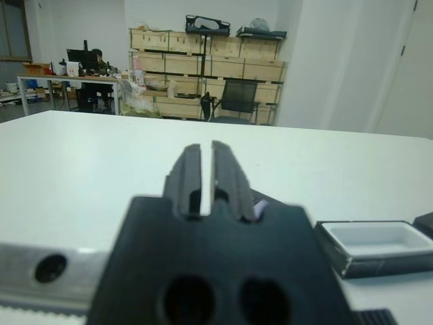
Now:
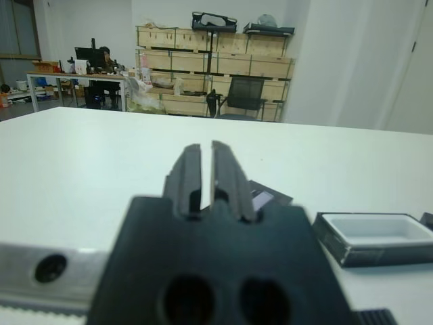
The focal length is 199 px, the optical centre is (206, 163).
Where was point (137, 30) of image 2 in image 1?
[130, 32]
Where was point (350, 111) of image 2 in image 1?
[342, 114]
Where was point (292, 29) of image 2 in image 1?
[284, 33]
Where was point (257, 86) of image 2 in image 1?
[250, 89]
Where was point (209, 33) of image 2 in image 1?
[202, 36]
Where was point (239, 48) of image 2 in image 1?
[233, 51]
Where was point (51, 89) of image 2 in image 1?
[42, 91]
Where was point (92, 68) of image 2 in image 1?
[84, 70]
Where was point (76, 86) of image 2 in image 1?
[68, 88]
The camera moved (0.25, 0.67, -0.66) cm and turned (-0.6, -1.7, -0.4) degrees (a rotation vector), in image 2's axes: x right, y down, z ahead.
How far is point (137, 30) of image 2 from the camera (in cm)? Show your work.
Same point in image 1: (130, 32)
Lens distortion: small
With the camera's turn undone = (130, 32) rotated by (0.6, 1.7, 0.4) degrees = (137, 30)
Parallax in x = 137 − 137 = 0 px, too small to triangulate
Estimated depth ≈ 307.4 cm
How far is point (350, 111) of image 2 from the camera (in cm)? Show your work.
Same point in image 1: (342, 114)
Lens distortion: small
With the camera's turn undone = (342, 114) rotated by (0.6, 1.7, 0.4) degrees = (352, 112)
Parallax in x = 352 − 350 = 2 px, too small to triangulate
Estimated depth ≈ 292.2 cm
